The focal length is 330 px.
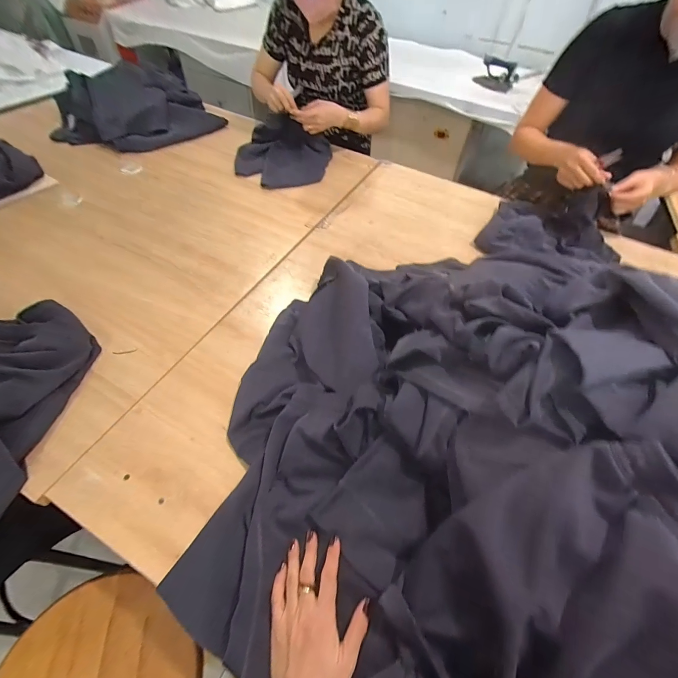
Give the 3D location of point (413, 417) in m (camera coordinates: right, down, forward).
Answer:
(0.098, 0.102, 0.430)

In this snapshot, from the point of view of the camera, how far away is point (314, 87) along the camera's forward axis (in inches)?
40.91

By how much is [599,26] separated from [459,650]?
1218 millimetres

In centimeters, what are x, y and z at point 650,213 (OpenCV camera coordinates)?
(165.8, -66.5, 174.3)

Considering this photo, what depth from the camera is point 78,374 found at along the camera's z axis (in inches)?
21.75

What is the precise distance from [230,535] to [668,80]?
4.227ft

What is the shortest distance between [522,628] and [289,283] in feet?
2.116

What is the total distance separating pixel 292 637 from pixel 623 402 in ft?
1.409

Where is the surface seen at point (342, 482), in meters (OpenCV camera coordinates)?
(0.004, 0.191, 0.438)

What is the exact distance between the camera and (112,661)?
47.5 centimetres

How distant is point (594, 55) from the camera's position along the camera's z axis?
791mm

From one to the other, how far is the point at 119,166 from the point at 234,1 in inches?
66.13

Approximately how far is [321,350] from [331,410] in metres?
0.109

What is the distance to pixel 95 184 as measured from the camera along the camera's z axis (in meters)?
0.856

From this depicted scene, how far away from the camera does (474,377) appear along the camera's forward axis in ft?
1.331

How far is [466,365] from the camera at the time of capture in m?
0.415

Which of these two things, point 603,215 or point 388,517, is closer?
point 388,517

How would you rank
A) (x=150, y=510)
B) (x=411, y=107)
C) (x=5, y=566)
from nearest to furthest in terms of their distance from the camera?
(x=150, y=510), (x=5, y=566), (x=411, y=107)

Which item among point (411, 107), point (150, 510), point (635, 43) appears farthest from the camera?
point (411, 107)

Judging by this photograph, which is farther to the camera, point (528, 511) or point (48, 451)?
point (48, 451)

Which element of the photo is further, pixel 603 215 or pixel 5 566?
pixel 603 215

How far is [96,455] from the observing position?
49.9 centimetres

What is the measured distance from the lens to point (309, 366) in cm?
54.3
